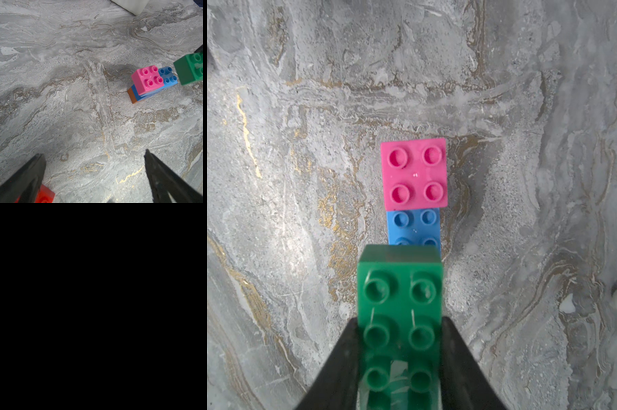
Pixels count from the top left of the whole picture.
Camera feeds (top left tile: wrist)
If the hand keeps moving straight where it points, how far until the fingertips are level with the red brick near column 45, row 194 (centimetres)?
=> Around 2.2 cm
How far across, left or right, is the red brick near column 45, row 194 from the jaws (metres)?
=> 0.071 m to the left
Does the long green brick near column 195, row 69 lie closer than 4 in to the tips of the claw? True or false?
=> False
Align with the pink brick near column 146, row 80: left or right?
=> Right
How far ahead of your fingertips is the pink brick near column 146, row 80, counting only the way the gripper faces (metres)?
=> Around 0.091 m
